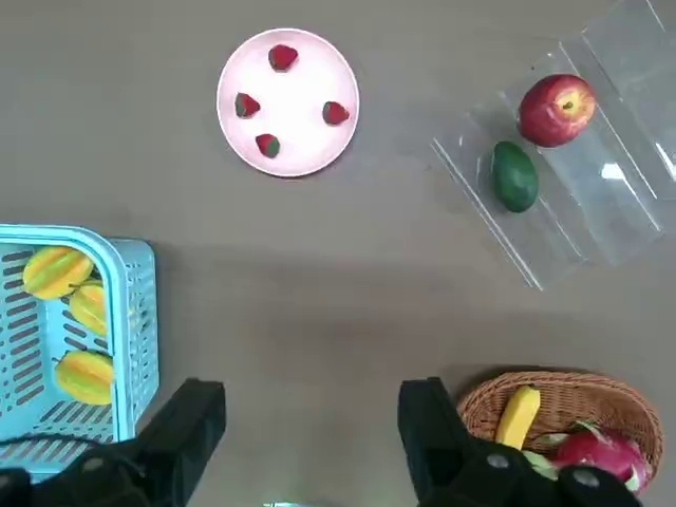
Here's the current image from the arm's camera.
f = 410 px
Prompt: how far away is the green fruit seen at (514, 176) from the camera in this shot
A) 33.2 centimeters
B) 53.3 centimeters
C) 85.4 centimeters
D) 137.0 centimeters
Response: B

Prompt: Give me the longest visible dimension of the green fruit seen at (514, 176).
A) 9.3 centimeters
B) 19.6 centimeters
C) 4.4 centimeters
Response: A

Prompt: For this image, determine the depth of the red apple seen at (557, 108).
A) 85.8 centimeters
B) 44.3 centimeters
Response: B

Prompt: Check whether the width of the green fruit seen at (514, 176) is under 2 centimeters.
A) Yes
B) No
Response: B

